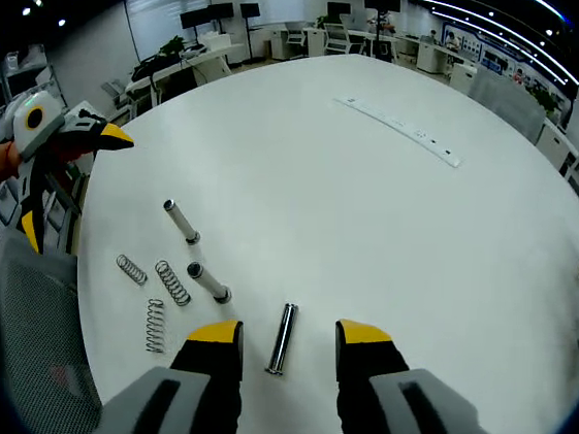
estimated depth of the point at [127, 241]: 23cm
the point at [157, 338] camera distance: 15cm
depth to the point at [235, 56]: 354cm
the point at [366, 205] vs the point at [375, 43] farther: the point at [375, 43]
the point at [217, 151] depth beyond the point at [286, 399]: 20cm
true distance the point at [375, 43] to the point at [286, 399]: 399cm
